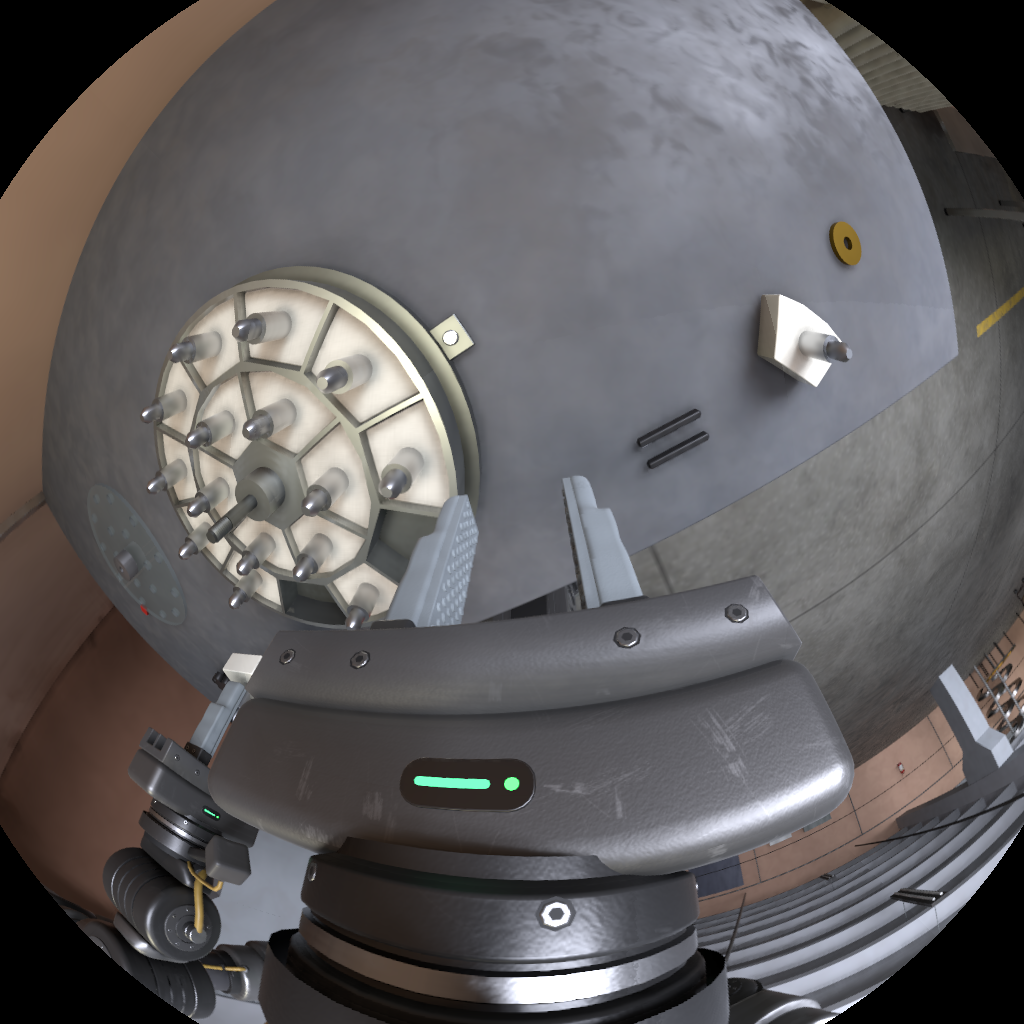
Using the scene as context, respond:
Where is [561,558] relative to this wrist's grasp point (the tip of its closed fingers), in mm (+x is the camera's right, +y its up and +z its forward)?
(36, -39, 130)

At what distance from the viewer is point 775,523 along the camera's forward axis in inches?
48.22

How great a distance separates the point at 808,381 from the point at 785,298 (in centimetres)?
6.0

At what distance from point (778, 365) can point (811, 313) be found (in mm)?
47

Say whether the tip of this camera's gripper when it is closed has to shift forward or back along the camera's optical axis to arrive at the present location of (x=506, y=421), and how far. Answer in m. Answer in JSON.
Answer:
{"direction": "forward", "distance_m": 0.077}

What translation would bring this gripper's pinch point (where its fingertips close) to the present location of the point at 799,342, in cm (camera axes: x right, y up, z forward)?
(18.5, 10.8, 1.2)

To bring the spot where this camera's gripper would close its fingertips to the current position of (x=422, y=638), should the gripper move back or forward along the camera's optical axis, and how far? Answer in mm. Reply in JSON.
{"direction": "back", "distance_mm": 87}

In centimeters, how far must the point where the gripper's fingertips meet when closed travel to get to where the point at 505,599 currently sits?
17.3

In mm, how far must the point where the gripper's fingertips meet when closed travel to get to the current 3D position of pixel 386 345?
111

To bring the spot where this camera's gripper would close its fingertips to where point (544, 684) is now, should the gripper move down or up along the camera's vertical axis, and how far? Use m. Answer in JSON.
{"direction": "down", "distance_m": 0.029}

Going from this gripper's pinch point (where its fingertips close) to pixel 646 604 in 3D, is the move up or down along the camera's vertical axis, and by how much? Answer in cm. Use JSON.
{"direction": "down", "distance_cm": 1.9}

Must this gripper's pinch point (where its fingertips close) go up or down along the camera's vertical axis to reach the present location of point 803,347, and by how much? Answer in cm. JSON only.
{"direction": "up", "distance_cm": 10.4}

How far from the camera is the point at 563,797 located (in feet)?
0.115

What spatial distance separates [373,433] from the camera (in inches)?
7.91

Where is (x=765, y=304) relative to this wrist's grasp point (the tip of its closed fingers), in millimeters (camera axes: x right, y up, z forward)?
(165, 135, 17)

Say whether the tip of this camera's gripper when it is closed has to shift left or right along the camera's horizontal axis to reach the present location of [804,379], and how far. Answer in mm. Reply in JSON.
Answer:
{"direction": "right", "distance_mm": 197}

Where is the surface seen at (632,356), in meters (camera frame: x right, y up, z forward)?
(0.076, 0.097, 0.204)

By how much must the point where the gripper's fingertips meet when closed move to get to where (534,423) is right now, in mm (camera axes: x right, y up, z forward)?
(12, 55, 77)

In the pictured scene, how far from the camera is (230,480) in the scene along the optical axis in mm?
220

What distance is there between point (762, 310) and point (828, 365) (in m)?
0.063
